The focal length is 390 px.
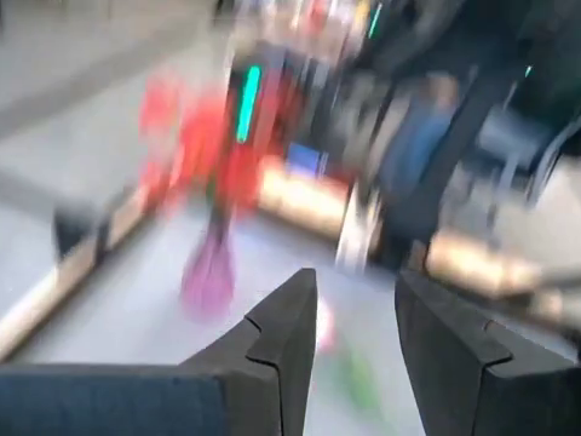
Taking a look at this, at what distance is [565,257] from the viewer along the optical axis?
2341 millimetres

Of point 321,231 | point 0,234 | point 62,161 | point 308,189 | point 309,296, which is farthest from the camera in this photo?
point 62,161

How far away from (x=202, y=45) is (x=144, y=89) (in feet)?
3.122

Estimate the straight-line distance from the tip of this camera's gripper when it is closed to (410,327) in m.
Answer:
0.022

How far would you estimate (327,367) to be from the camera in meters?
0.493

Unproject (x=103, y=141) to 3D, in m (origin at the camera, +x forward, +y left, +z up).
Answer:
(2.116, 0.964, 0.399)

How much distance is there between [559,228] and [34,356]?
3.052 metres

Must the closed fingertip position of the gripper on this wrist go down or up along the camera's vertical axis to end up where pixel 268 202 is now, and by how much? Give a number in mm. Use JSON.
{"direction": "up", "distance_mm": 47}

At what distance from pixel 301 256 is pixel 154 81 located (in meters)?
2.469

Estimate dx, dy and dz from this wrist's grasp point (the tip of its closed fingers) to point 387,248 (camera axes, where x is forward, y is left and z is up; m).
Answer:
(0.507, -0.137, -0.029)

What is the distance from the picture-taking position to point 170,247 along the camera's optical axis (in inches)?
22.89

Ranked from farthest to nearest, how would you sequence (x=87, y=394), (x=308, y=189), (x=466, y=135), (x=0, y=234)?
(x=0, y=234)
(x=308, y=189)
(x=466, y=135)
(x=87, y=394)

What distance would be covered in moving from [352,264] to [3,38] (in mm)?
3000

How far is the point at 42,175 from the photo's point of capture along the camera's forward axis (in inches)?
72.30

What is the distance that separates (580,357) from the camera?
1.945 ft

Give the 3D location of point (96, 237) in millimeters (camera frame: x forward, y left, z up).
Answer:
(524, 248, -26)

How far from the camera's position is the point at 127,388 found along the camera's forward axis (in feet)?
0.115

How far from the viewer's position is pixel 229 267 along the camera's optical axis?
19.42 inches

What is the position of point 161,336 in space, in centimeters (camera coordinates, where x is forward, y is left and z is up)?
(48.2, 15.3, -14.2)

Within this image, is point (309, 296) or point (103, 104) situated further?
point (103, 104)

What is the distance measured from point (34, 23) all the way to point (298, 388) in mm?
3584

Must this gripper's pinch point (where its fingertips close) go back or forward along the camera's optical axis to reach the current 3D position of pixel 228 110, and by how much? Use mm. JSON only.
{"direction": "forward", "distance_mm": 210}

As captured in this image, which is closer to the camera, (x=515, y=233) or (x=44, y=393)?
(x=44, y=393)

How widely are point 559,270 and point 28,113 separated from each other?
10.172 feet

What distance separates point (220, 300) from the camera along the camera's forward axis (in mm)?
510

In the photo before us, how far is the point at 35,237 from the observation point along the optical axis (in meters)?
1.573

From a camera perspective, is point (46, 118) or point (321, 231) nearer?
point (321, 231)
